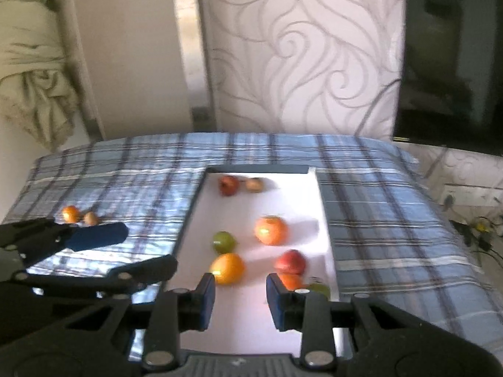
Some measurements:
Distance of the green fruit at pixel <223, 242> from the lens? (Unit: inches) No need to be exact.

approximately 13 in

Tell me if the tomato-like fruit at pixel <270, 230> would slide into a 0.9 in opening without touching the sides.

no

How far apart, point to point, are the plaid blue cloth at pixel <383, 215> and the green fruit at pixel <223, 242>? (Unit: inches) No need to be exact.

approximately 10 in

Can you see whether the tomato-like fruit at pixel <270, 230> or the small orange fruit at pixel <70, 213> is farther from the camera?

the small orange fruit

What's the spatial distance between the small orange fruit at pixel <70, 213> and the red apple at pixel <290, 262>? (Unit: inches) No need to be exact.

approximately 15 in

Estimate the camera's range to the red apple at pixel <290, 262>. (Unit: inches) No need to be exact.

approximately 11 in

